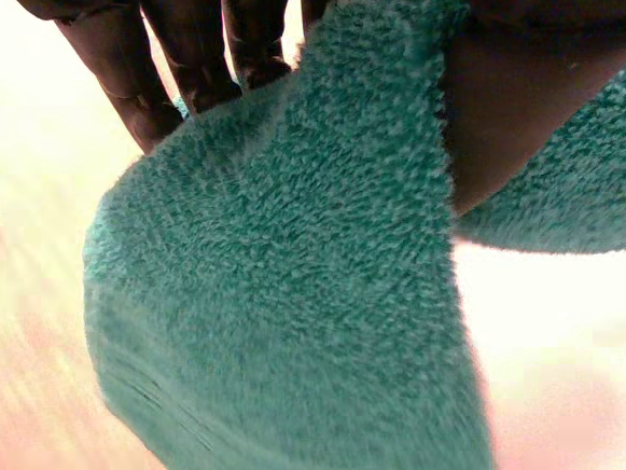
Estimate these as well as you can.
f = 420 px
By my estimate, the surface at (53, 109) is 19.9 in from the camera.
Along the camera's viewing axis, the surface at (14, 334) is 19.3 in out.
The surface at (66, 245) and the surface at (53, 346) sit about 4.8 in from each other.
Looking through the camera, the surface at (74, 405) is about 20.2 in away.
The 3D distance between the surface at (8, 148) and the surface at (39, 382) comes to 10.9 in.
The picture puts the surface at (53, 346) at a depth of 19.9 in.
